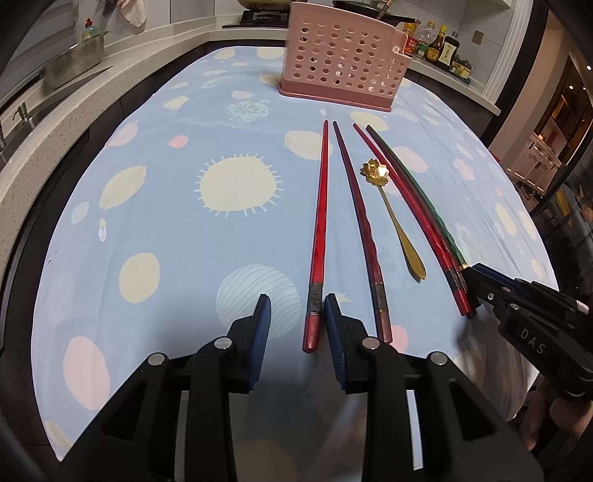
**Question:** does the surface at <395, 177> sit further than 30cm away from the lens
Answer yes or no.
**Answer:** No.

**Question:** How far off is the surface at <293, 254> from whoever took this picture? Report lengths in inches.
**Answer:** ~5.6in.

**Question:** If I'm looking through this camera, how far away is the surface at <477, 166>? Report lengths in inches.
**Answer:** ~10.9in.

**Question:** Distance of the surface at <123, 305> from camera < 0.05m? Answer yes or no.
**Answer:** No.

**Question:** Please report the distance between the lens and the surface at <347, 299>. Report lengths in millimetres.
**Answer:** ~132mm.

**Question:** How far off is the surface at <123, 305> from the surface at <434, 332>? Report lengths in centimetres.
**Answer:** ~20.2cm.

